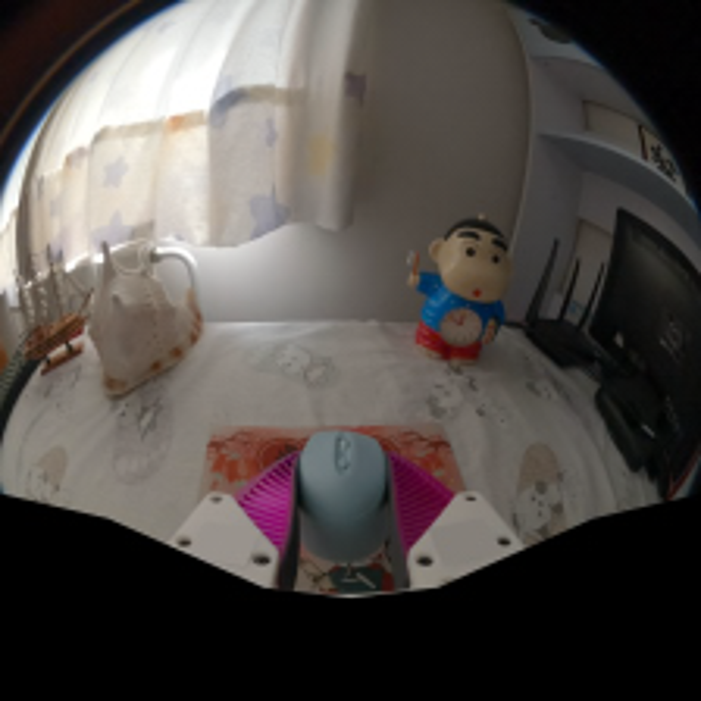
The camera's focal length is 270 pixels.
- What's the depth to the spot at column 342, row 405? I need it in m.
- around 0.318 m
- What's the depth to the spot at column 546, row 392? I need it in m.
- around 0.370 m
- What's the depth to the spot at column 189, row 377? I need it in m.
- around 0.316 m
